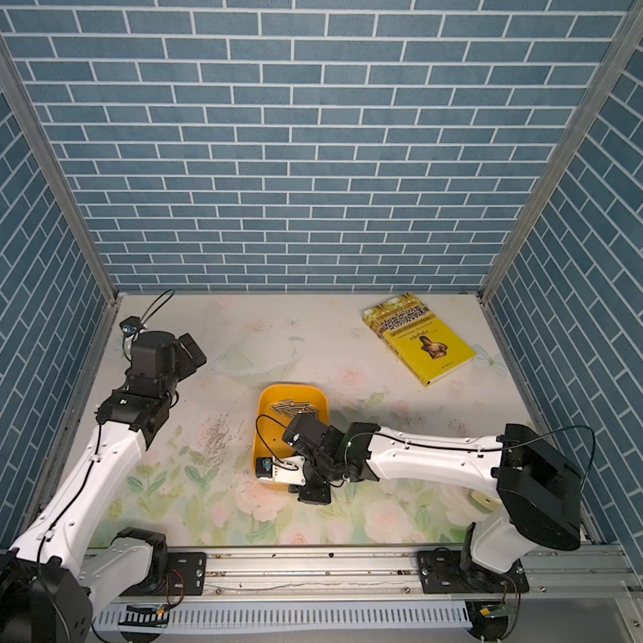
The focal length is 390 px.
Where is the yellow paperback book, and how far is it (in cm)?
(433, 352), 105.4 cm
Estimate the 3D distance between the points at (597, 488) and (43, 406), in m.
1.253
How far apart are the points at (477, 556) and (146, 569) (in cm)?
52.9
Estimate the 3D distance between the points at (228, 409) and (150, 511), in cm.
27.4
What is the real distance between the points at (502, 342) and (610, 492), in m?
0.474
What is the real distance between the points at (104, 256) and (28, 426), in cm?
51.8
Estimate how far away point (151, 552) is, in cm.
64.3
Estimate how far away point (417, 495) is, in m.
0.851
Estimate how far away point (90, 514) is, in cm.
45.1
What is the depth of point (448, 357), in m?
1.046
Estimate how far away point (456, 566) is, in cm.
74.7
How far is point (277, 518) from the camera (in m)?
0.817
